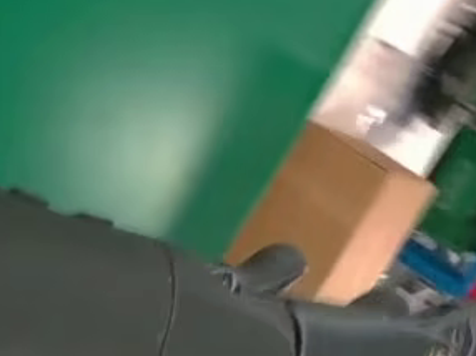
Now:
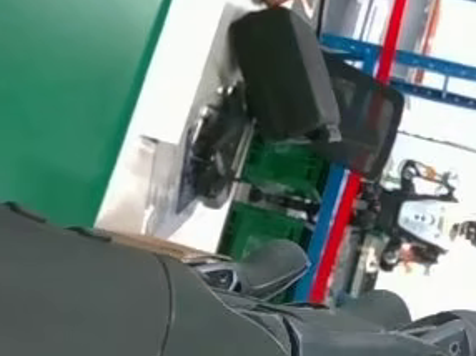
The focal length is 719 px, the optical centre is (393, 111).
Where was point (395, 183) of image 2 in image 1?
out of view
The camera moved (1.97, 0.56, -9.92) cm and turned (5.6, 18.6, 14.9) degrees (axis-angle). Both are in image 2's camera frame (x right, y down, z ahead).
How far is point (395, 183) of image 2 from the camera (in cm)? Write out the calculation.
In image 1: out of view, so can't triangulate
Estimated depth ≈ 426.4 cm
